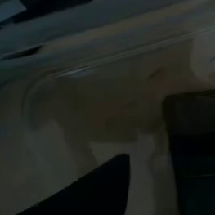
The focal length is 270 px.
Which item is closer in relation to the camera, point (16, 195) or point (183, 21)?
point (183, 21)

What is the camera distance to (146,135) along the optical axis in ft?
0.433

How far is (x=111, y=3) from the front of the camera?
0.120 metres

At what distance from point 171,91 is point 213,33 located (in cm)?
3.3

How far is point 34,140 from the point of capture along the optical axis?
0.467 feet

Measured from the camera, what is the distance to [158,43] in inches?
4.73

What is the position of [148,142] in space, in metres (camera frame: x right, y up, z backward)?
(0.021, -0.018, -0.133)

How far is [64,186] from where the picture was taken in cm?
14.6

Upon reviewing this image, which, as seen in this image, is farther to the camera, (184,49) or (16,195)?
(16,195)

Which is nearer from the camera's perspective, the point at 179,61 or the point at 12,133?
the point at 179,61

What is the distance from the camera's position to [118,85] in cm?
12.8

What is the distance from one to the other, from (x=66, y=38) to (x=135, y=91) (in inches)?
1.50

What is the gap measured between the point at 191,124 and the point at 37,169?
9.2 centimetres

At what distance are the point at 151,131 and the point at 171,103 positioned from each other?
2.0cm

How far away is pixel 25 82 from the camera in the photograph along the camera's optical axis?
0.444ft

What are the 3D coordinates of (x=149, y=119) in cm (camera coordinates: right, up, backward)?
(2.1, -0.6, -13.0)

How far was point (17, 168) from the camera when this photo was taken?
0.148m

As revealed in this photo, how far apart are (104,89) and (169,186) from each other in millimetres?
61

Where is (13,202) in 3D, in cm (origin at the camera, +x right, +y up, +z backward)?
(-4.9, -5.1, -15.3)

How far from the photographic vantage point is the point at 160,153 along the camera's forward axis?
133 millimetres

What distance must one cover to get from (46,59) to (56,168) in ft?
0.181
